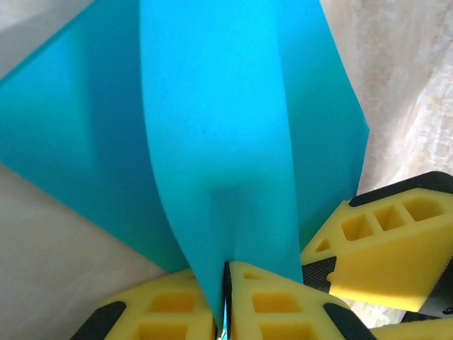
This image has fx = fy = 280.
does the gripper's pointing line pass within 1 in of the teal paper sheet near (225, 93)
no
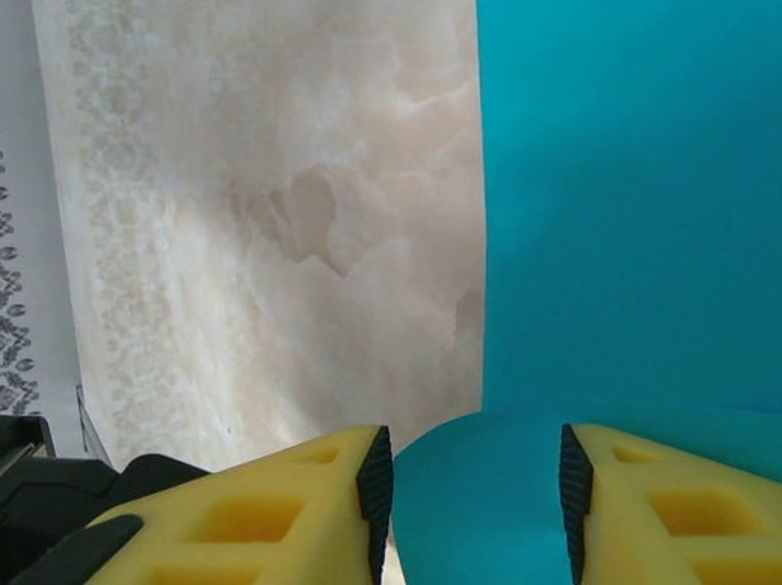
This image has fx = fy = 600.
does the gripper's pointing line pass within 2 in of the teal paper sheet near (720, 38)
no
